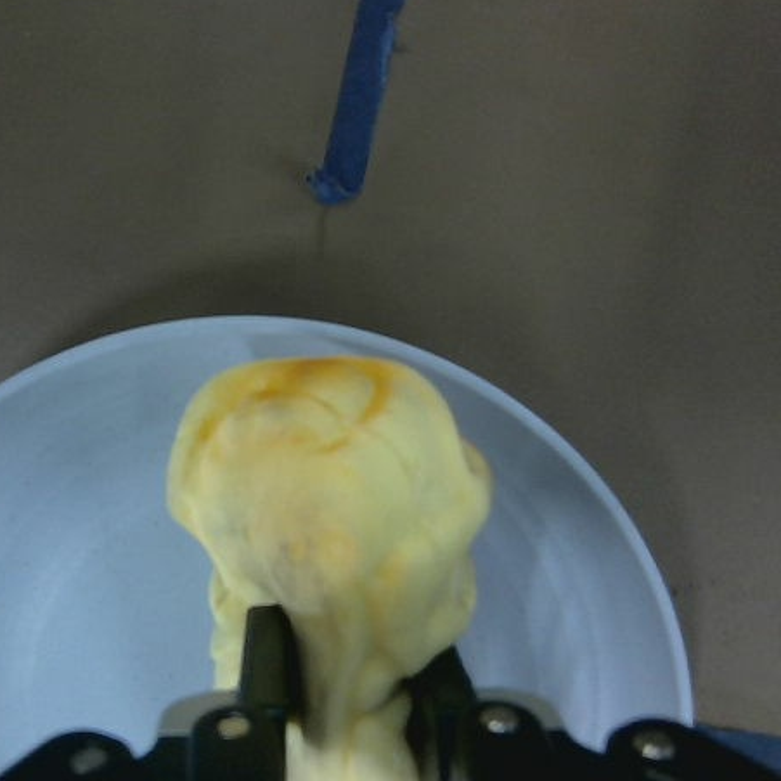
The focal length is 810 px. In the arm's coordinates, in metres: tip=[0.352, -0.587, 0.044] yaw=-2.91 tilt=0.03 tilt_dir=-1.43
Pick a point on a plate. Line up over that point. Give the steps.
Plate: at (14, 598)
Where the gripper would land: (345, 655)
Error right in the picture ≈ -0.078 m
Error up in the picture ≈ -0.001 m
Picture right, in the arm's axes = (cos(yaw), sin(yaw)) = (cos(-2.91), sin(-2.91)) = (-0.973, -0.230)
Picture up, in the arm's axes = (-sin(yaw), cos(yaw)) = (0.230, -0.973)
Move = error right × picture right + error up × picture up = -0.078 × (-0.973, -0.230) + (-0.001) × (0.230, -0.973) = (0.076, 0.019) m
Goal = tip + move = (0.352, -0.587) + (0.076, 0.019) = (0.428, -0.568) m
Distance to move = √(0.076² + 0.019²) = 0.078 m
Lined up before the move (within 0.02 m)? 0.078 ≥ 0.02, so no
